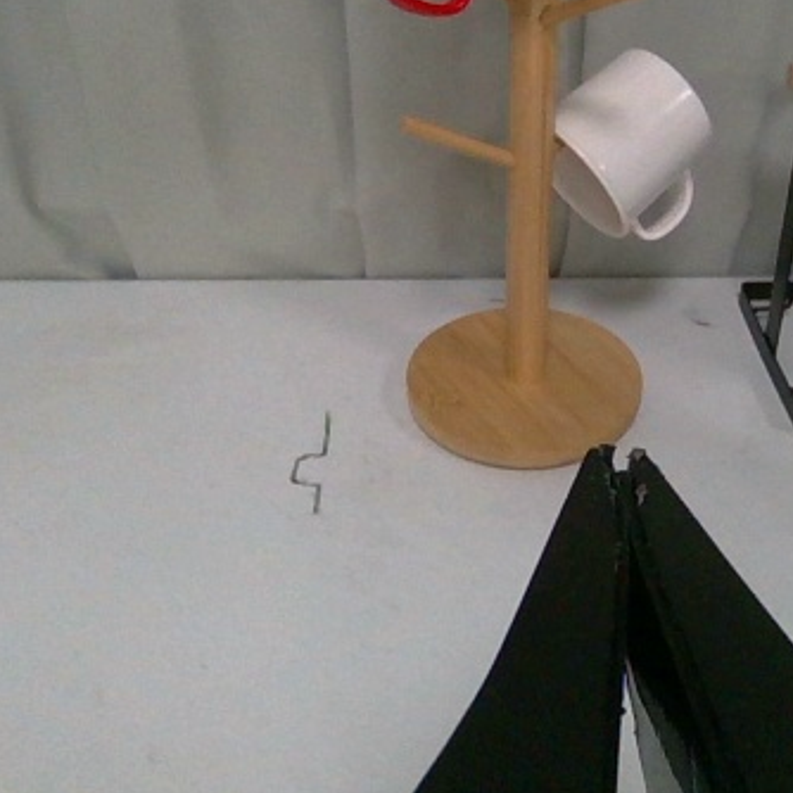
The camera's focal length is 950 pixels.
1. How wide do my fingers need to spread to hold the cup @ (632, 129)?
0.087 m
